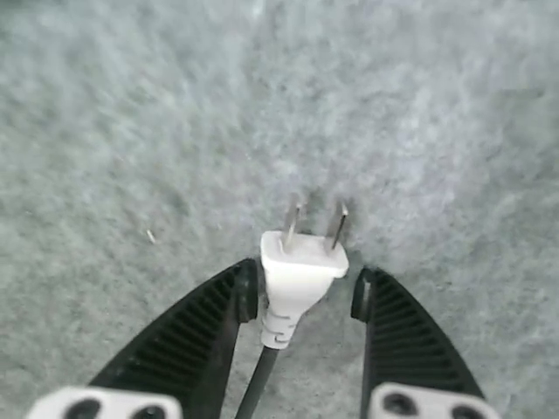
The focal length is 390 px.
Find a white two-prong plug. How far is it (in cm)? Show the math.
Location: (301, 264)
Edges: (265, 273), (346, 272)
Span in the image = √((346 - 265)² + (273 - 272)²) = 81 px
Real span ≈ 2.3 cm
Distance from the camera = focal length · real span / span in the image = 390 · 2.3 / 81 = 11.1 cm
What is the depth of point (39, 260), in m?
0.128
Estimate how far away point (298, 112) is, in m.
0.103
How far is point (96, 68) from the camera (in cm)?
10.0
